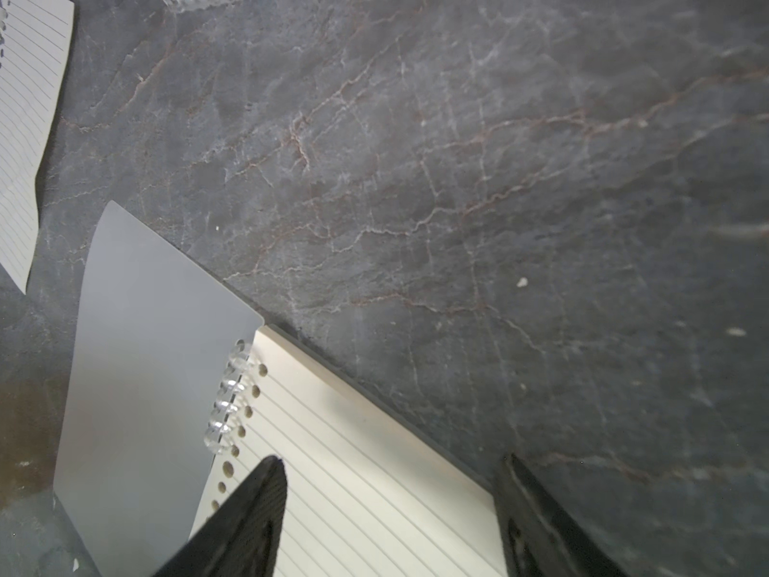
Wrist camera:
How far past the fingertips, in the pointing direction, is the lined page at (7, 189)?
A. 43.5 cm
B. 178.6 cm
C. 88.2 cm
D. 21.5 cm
D
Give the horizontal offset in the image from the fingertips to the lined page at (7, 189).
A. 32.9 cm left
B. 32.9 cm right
A
